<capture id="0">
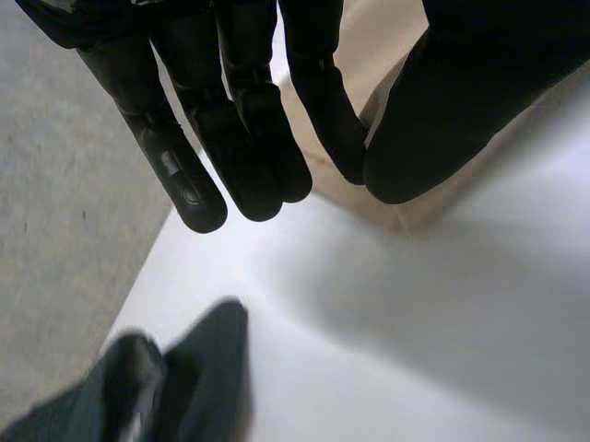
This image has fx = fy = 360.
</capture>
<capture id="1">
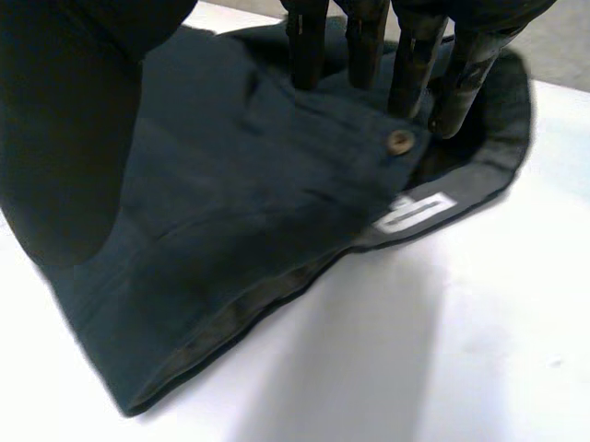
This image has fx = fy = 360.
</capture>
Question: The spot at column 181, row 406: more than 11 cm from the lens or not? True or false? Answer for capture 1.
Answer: True.

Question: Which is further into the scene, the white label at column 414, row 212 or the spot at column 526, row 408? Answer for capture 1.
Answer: white label at column 414, row 212

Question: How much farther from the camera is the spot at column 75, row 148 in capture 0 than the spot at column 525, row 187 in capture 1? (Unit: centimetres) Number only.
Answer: 15.6

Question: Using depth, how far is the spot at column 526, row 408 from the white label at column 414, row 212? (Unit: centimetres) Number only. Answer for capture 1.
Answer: 13.6

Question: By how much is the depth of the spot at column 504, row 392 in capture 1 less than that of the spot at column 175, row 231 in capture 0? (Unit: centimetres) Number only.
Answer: 30.3

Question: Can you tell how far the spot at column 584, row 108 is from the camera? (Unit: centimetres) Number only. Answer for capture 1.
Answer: 50.9

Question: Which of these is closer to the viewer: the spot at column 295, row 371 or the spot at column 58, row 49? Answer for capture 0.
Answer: spot at column 295, row 371

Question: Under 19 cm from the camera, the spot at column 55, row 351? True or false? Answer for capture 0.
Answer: False.

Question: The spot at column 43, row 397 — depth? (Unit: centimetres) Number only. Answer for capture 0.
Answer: 47.0

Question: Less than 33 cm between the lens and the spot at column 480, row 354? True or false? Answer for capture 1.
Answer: True.

